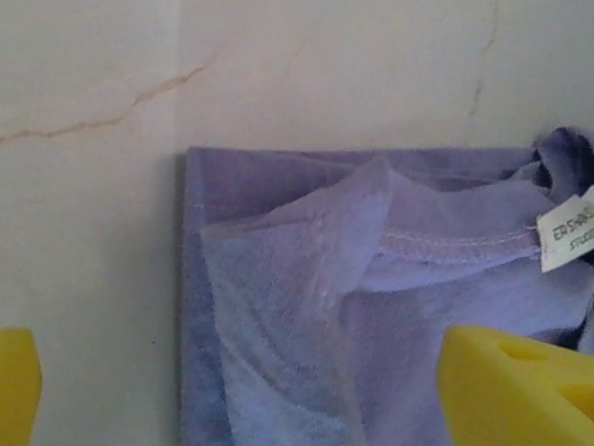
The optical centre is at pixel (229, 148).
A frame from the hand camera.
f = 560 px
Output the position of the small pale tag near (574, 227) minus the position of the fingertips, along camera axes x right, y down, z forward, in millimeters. (104, -11, 74)
